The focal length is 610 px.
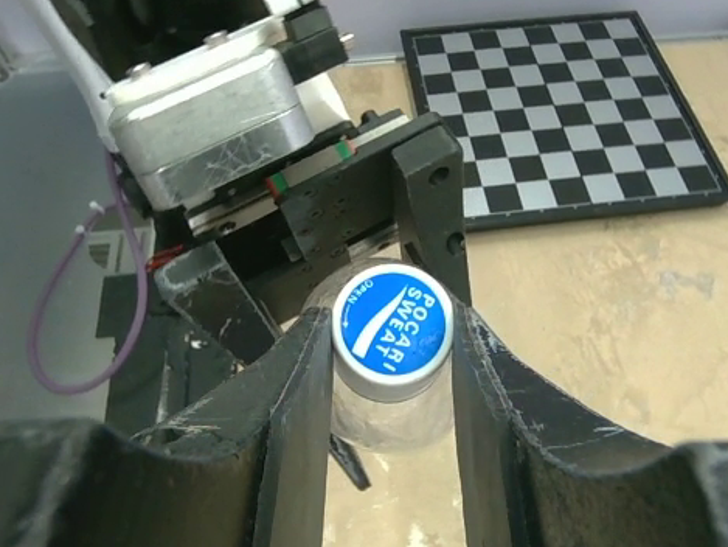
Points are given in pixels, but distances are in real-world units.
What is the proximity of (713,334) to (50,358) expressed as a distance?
0.61 metres

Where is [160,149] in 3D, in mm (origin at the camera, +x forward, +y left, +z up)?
(134, 44, 27)

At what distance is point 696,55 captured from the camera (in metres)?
0.75

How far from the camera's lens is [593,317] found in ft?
1.86

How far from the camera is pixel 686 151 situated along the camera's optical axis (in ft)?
2.10

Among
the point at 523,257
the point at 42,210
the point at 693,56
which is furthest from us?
the point at 693,56

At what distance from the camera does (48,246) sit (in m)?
0.62

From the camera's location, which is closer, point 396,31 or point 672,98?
point 672,98

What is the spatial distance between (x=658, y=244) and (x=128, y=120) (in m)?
0.59

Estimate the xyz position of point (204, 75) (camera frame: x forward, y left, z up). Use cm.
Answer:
(13.5, 3.5, 4.4)

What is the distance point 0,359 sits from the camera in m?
0.56

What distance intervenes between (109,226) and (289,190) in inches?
19.81

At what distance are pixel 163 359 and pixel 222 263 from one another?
0.41m

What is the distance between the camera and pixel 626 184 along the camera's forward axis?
0.62 metres

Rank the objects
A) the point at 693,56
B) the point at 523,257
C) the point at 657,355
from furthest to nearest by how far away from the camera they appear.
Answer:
the point at 693,56 → the point at 523,257 → the point at 657,355

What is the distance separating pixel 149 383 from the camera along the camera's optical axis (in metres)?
0.55

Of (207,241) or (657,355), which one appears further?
(657,355)

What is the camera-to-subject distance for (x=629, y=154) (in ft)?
2.10

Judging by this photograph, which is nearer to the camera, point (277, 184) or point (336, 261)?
point (277, 184)

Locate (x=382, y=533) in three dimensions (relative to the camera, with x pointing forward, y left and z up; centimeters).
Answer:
(47.0, -1.4, -19.7)

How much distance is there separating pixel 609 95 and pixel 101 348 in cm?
60.2

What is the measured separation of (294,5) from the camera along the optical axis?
0.462 feet

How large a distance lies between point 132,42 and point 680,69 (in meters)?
0.73
